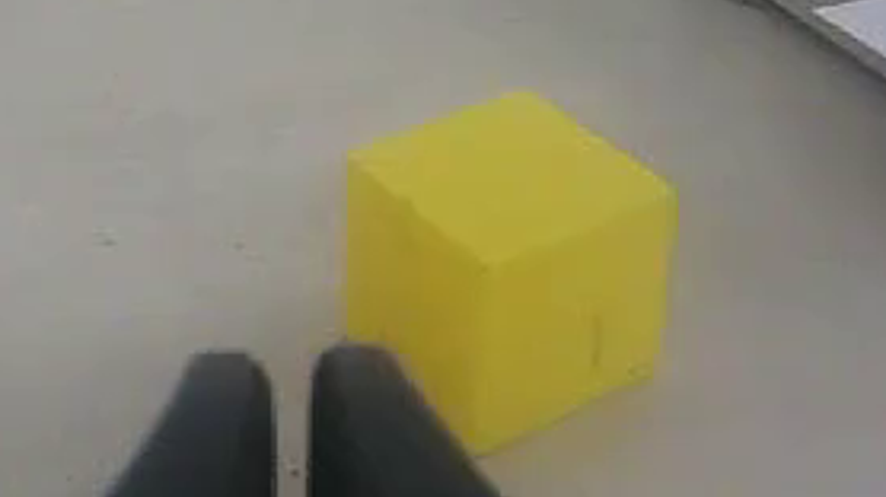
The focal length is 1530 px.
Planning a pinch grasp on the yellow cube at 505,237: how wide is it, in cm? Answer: Approximately 9.3 cm
